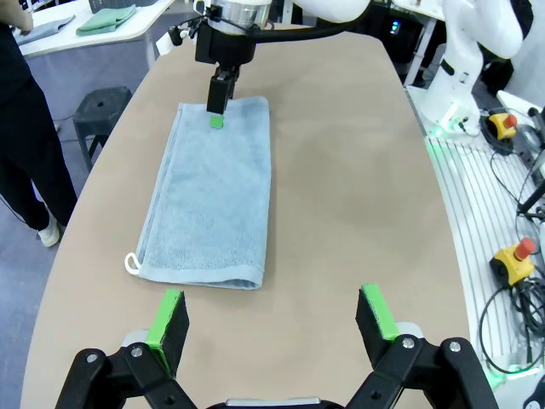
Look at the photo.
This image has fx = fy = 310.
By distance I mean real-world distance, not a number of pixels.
Please estimate how far the spot at pixel (152, 290) lies from the spot at pixel (90, 66). No need to be exact.
Answer:
Around 2721 millimetres.
How far is the spot at pixel (346, 278) to the spot at pixel (307, 266)? No need to be exact.
Answer:
Straight line: 53 millimetres.
How far away from the viewer does the spot at pixel (41, 389) sit? No need to be exact.
Answer:
Roughly 265 millimetres from the viewpoint.
The spot at pixel (306, 114) is how far from the camera? No need to be exact.
Answer:
Looks like 563 millimetres.
Is the spot at pixel (307, 266) nearer the camera than the spot at pixel (359, 358), or is it the reverse?
Answer:
The spot at pixel (359, 358) is the nearer one.
